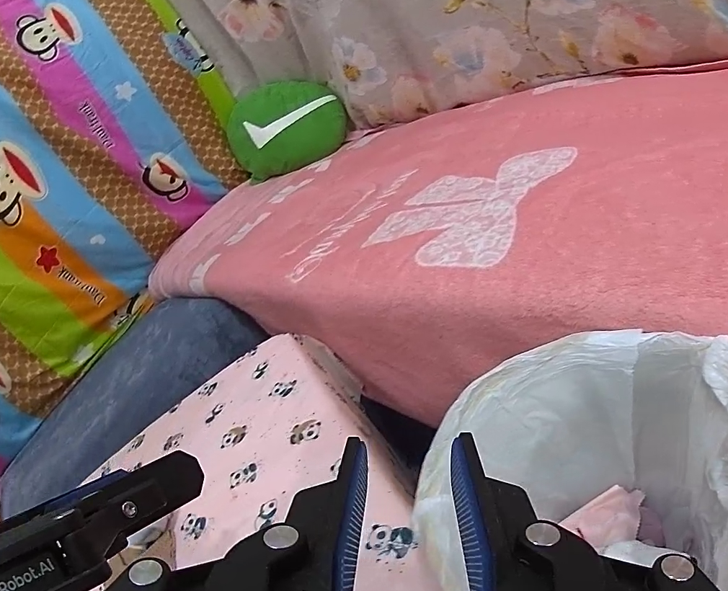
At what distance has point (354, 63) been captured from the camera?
41.78 inches

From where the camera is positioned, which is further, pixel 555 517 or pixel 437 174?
pixel 437 174

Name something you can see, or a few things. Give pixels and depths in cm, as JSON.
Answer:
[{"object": "pink blanket", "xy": [656, 263], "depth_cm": 29.8}]

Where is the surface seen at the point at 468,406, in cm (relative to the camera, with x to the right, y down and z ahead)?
(7.3, 7.8, 30.3)

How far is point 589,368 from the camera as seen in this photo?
0.999 feet

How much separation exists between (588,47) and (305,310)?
74.1 cm

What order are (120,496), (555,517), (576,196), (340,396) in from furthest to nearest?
(340,396), (576,196), (555,517), (120,496)

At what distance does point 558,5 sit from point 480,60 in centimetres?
23.9

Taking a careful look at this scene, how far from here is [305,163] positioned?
123.2 cm

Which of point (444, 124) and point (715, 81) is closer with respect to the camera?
point (715, 81)

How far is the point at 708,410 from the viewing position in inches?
9.49

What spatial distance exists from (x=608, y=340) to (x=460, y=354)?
6.65 inches

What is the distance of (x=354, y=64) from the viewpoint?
106.8cm

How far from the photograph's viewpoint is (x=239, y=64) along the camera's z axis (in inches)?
47.50

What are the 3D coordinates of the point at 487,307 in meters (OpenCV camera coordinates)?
(0.107, 0.009, 0.378)

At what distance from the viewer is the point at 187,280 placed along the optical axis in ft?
3.076

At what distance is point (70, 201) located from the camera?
91.2 centimetres
